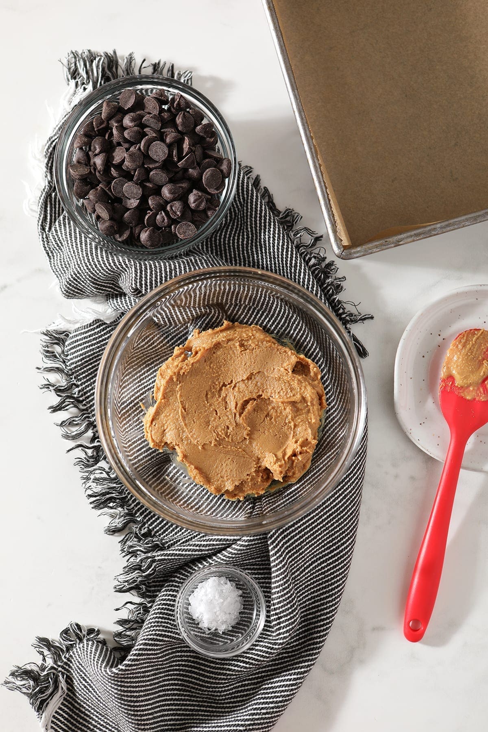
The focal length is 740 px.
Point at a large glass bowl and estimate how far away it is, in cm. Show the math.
Position in the image: (170, 333)
Endpoints: (115, 467), (336, 320)
Span in the image = √((336 - 115)² + (467 - 320)²) = 265 px
True span ≈ 18.9 cm
Depth = focal length × true span / span in the image = 740 × 18.9 / 265 = 52.8 cm
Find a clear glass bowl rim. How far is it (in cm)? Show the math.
Position in the image: (249, 521)
Endpoints: (99, 365), (360, 438)
Span in the image = √((360 - 99)² + (438 - 365)²) = 271 px
True span ≈ 18.9 cm
Depth = focal length × true span / span in the image = 740 × 18.9 / 271 = 51.6 cm
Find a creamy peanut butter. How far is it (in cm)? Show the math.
Position in the image: (238, 409)
Endpoints: (157, 377), (315, 441)
Span in the image = √((315 - 157)² + (441 - 377)²) = 170 px
True span ≈ 11.5 cm
Depth = focal length × true span / span in the image = 740 × 11.5 / 170 = 50.1 cm
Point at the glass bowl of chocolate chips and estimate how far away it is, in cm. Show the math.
Position in the image: (145, 166)
Endpoints: (62, 129), (229, 203)
Span in the image = √((229 - 62)² + (203 - 129)²) = 183 px
True span ≈ 12.6 cm
Depth = focal length × true span / span in the image = 740 × 12.6 / 183 = 51.0 cm
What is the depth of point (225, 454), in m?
0.496
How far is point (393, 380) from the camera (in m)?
0.569
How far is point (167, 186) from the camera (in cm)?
49.9
